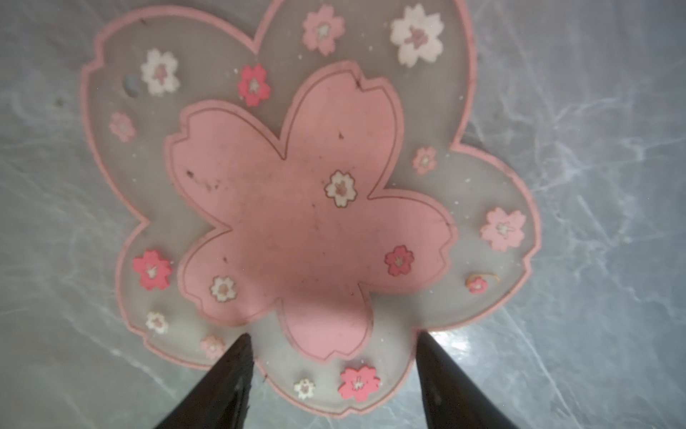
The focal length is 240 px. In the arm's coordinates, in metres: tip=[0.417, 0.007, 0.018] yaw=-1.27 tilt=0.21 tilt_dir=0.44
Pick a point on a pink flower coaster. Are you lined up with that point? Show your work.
Pink flower coaster: at (297, 207)
Where the gripper would land: (332, 346)
Offset right in the picture ≈ -0.012 m
Offset up in the picture ≈ 0.053 m
Picture right, in the arm's axes = (cos(yaw), sin(yaw)) = (cos(-1.27), sin(-1.27)) = (0.296, -0.955)
Picture up, in the arm's axes = (-sin(yaw), cos(yaw)) = (0.955, 0.296)
Move = offset right × picture right + offset up × picture up = -0.012 × (0.296, -0.955) + 0.053 × (0.955, 0.296) = (0.047, 0.027) m
Goal = tip + move = (0.417, 0.007) + (0.047, 0.027) = (0.464, 0.034) m
Distance to move = √(0.047² + 0.027²) = 0.054 m
Lined up (within 0.02 m)? 0.054 ≥ 0.02, so no
